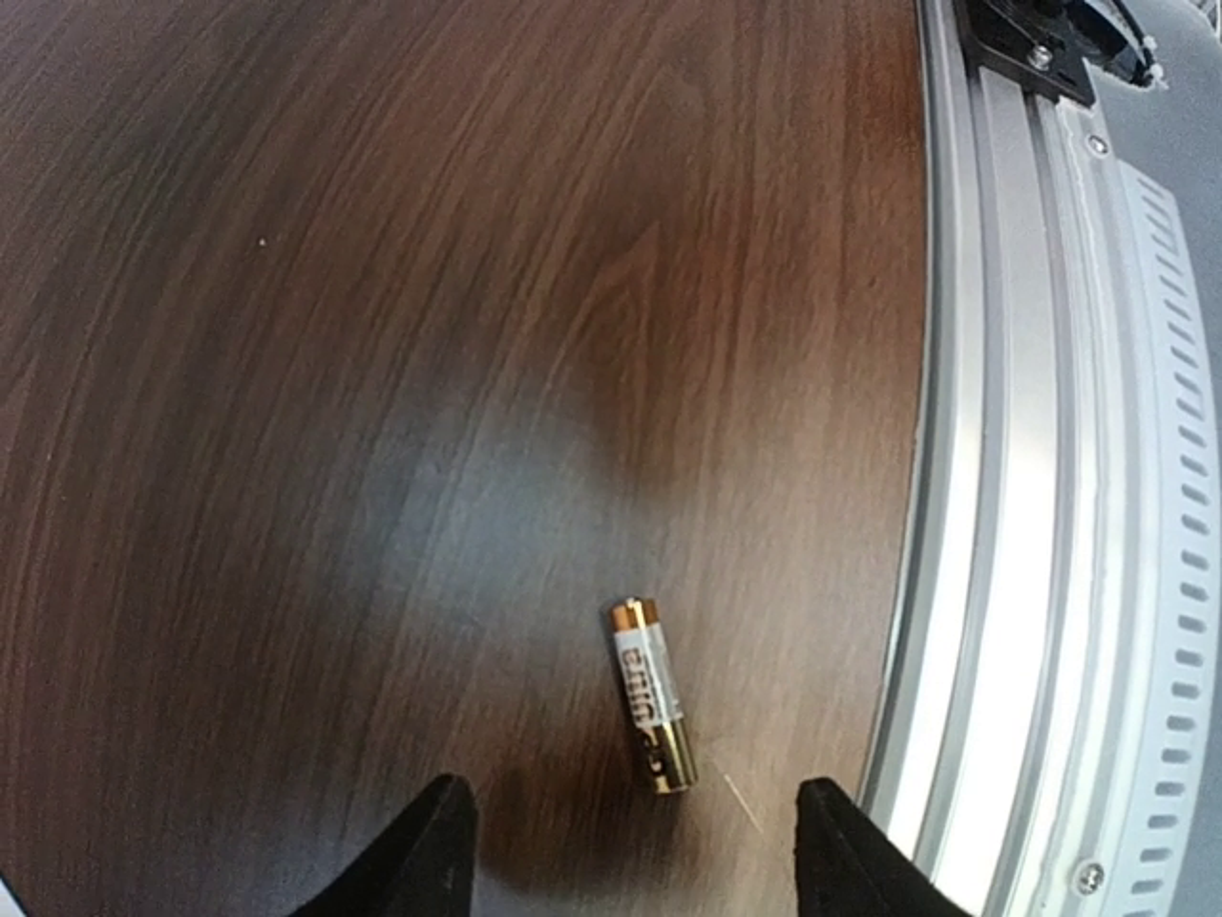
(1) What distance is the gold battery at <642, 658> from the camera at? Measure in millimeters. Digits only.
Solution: 133
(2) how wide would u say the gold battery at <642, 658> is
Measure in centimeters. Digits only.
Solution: 1
